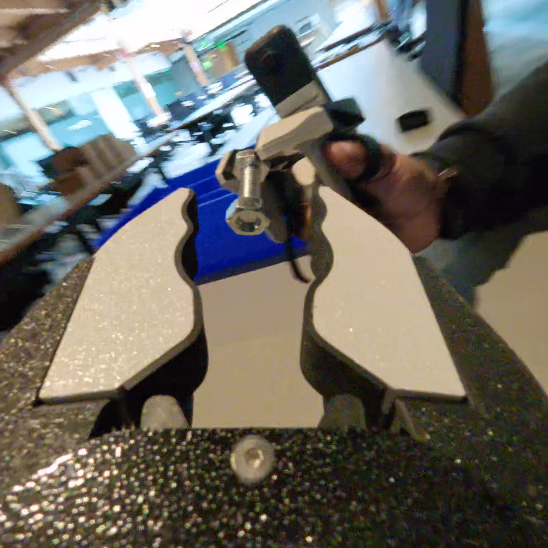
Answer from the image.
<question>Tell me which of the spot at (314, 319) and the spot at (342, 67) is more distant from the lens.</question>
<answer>The spot at (342, 67).</answer>
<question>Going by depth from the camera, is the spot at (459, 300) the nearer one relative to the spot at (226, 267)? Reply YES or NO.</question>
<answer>YES.</answer>
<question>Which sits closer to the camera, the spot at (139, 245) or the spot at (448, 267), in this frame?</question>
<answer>The spot at (139, 245).</answer>
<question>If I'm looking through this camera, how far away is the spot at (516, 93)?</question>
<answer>Approx. 32cm.</answer>
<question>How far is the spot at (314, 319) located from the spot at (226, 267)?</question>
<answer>Approx. 41cm.</answer>
